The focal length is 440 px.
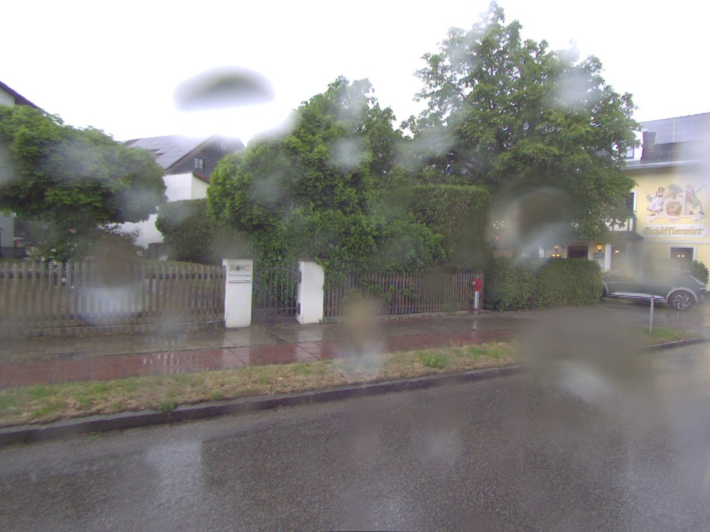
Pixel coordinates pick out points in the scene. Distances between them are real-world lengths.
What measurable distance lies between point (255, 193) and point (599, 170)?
10.3 metres

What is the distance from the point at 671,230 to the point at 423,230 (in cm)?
1935

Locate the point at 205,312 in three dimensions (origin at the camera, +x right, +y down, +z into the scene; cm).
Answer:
(-276, 82, 814)

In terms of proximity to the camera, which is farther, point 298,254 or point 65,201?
point 65,201

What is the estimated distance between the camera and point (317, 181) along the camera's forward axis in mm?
9022

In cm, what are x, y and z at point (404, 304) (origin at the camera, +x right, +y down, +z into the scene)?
(127, 93, 1095)

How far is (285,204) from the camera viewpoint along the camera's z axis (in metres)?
9.25

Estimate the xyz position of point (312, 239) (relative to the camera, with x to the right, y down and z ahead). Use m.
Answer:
(-0.88, -0.53, 9.19)

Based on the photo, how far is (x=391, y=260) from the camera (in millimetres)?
10334

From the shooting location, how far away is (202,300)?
8.07m

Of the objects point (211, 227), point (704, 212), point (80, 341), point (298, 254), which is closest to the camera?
point (80, 341)

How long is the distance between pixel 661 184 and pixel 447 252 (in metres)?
19.0

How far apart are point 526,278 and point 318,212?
747cm

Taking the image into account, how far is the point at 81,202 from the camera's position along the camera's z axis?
33.1 ft

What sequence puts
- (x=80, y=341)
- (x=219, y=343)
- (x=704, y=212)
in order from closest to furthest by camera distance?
(x=80, y=341) → (x=219, y=343) → (x=704, y=212)

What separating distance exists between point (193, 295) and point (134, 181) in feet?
14.3

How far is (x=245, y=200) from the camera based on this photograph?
30.1ft

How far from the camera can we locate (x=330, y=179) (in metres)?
9.25

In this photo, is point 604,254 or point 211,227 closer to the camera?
point 211,227

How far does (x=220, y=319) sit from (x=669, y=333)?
9869 mm

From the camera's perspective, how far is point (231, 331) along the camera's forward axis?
27.2 ft

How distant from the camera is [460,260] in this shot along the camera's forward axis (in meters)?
11.7

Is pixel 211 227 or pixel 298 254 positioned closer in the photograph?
pixel 298 254
